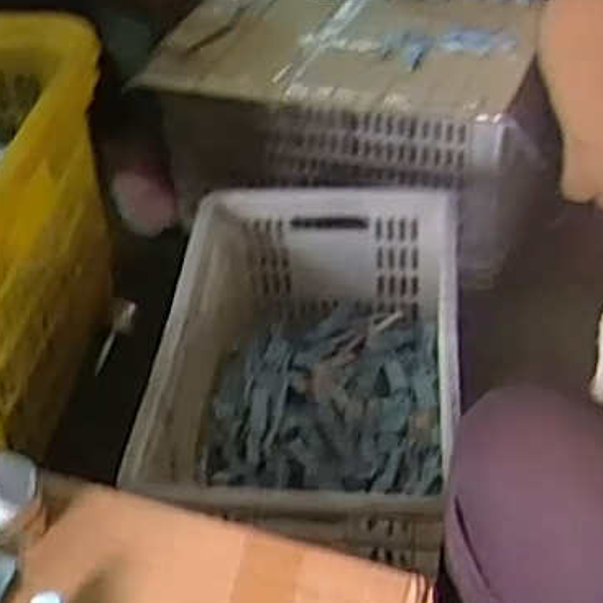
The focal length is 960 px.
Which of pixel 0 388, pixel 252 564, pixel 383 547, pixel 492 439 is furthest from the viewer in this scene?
pixel 0 388

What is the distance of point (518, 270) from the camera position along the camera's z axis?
4.659 ft

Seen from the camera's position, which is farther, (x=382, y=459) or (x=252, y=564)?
(x=382, y=459)

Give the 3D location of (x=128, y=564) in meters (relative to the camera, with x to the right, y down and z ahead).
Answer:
(-0.126, 0.193, 0.693)

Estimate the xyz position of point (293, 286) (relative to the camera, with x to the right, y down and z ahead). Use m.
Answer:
(-0.010, -0.018, 1.228)

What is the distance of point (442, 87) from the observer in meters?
1.231

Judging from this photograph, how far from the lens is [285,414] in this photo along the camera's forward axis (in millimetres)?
1161

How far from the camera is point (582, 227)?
4.635ft

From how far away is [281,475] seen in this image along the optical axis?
3.509 ft

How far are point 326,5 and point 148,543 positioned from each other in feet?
3.373

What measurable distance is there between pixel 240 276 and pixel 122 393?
29.2 cm

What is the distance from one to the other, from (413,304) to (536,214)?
276 millimetres

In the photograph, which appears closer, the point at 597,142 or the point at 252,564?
the point at 252,564

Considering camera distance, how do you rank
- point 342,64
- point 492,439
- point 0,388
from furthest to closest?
point 342,64
point 0,388
point 492,439

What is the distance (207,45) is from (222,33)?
3.9cm

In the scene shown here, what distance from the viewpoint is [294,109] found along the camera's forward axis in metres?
1.314

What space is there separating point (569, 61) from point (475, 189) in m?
0.220

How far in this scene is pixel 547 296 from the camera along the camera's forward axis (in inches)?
56.91

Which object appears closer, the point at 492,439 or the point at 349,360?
the point at 492,439

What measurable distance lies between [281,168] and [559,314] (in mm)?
472

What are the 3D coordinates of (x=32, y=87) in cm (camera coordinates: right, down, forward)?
(-36.2, -28.5, 132.3)

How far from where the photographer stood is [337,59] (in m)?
1.331

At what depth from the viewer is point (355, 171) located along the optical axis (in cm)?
138.5
